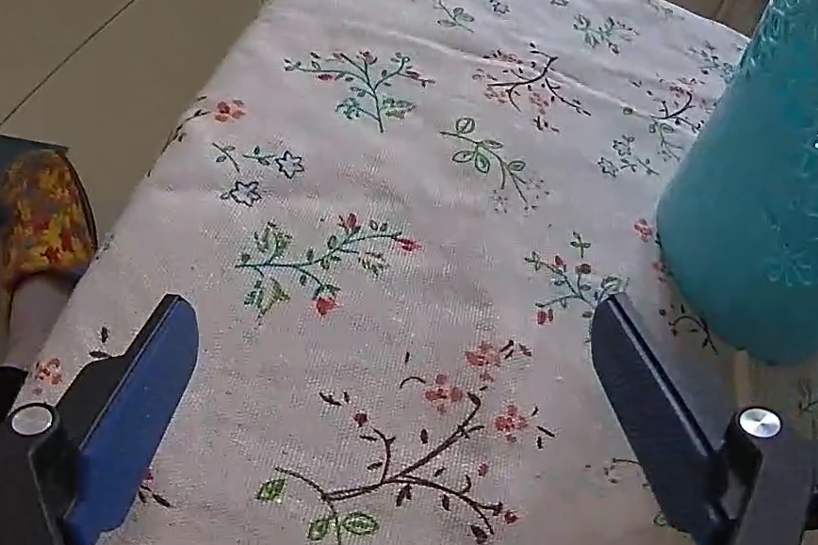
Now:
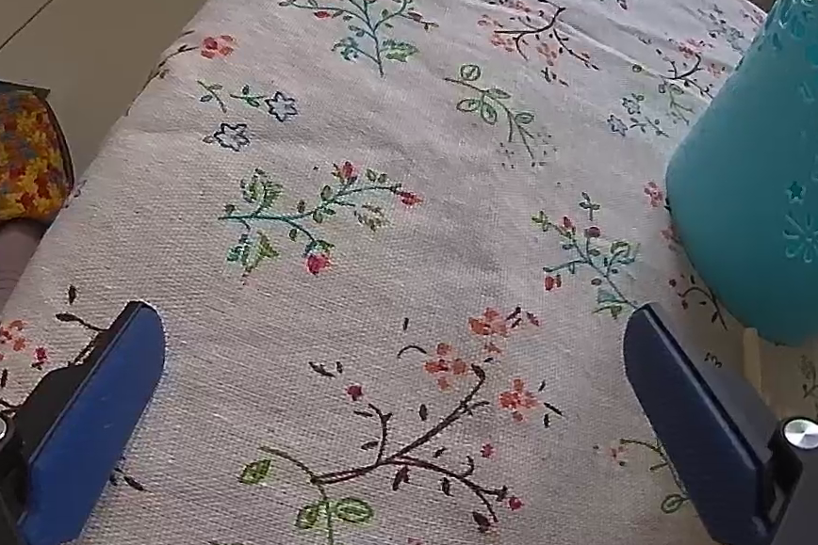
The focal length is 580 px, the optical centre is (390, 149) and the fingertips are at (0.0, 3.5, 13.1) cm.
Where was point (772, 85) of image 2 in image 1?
[744, 119]
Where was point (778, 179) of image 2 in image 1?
[756, 208]
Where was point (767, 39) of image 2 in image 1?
[741, 76]
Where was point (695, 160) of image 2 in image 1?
[680, 194]
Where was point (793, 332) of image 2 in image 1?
[784, 352]
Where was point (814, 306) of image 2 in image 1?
[801, 326]
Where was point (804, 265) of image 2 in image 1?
[786, 288]
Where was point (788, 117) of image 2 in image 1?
[760, 148]
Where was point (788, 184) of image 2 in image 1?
[765, 212]
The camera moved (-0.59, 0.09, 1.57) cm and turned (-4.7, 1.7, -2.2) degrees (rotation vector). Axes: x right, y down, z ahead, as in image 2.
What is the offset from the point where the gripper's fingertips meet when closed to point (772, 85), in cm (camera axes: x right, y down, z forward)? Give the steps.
Match in image 1: (744, 119)
Lens distortion: too large to triangulate
Depth ≈ 14.6 cm
Right of the camera ≈ 11.4 cm
Down from the camera ≈ -1.9 cm
Offset = (right, down, depth) - fingertips = (11.4, -1.9, 14.6) - (0.0, 3.5, 13.1) = (11.4, -5.4, 1.5) cm
Between the fingers? no
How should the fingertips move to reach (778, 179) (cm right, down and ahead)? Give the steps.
Match in image 1: (756, 208)
Lens distortion: too large to triangulate
Depth ≈ 14.5 cm
Right of the camera ≈ 11.6 cm
Down from the camera ≈ 0.9 cm
Offset = (right, down, depth) - fingertips = (11.6, 0.9, 14.5) - (0.0, 3.5, 13.1) = (11.6, -2.6, 1.4) cm
Between the fingers? no
